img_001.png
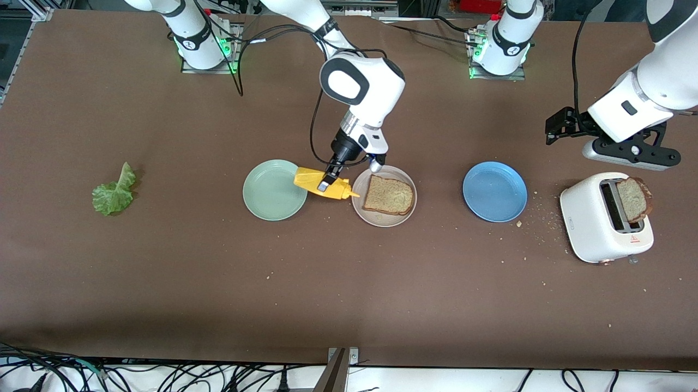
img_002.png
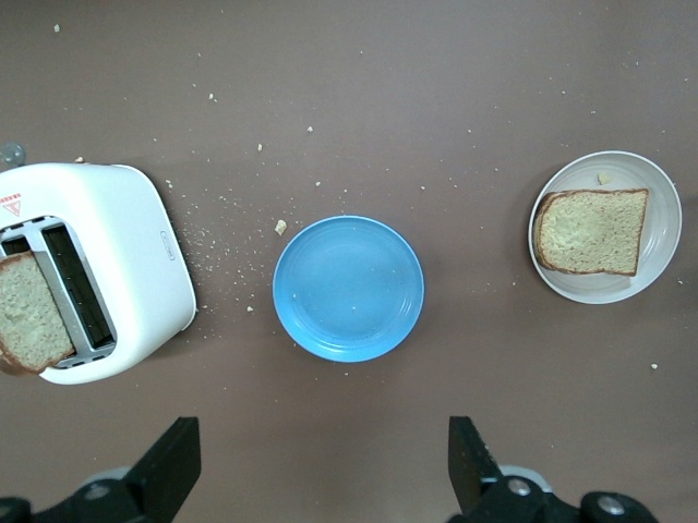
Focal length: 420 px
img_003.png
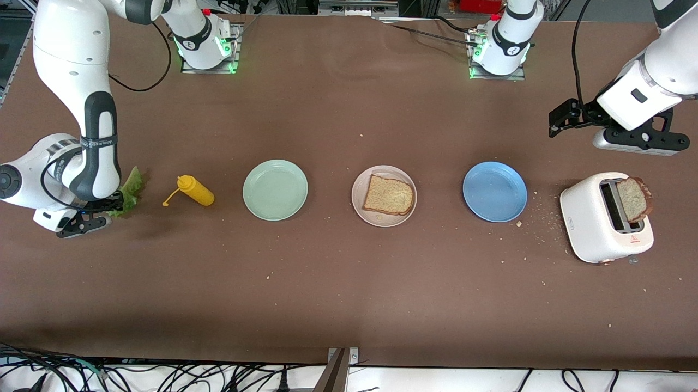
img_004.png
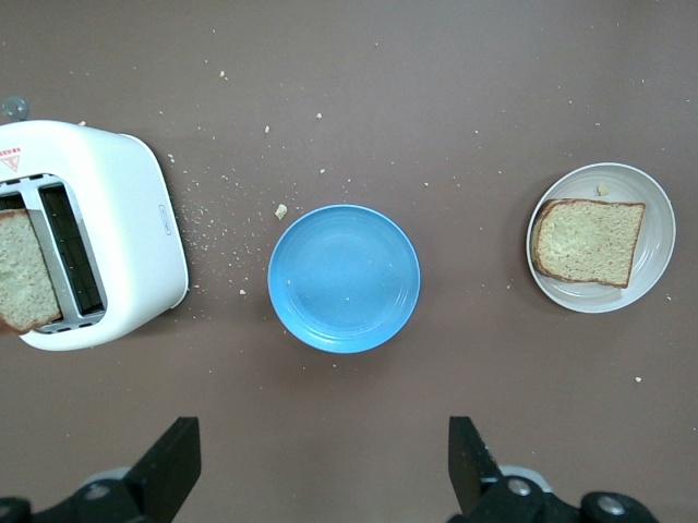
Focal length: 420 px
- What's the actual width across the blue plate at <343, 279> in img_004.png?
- About 19.9cm.
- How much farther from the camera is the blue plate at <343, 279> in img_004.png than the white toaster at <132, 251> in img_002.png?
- 12.6cm.
